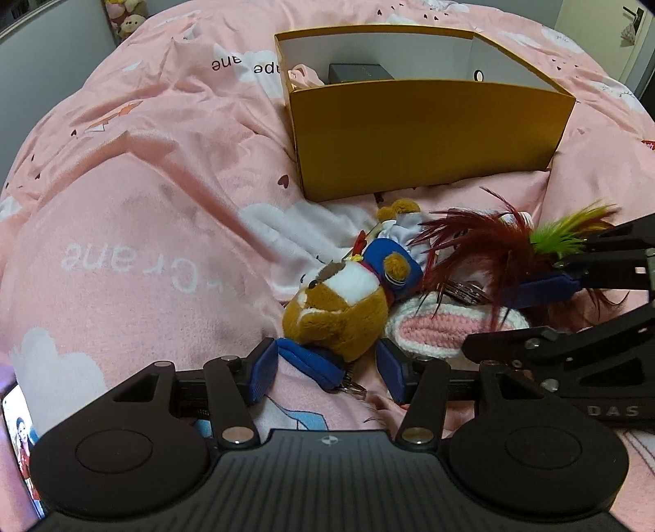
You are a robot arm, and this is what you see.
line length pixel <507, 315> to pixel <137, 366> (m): 0.191
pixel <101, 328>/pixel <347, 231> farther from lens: pixel <347, 231>
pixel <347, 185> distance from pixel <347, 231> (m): 0.043
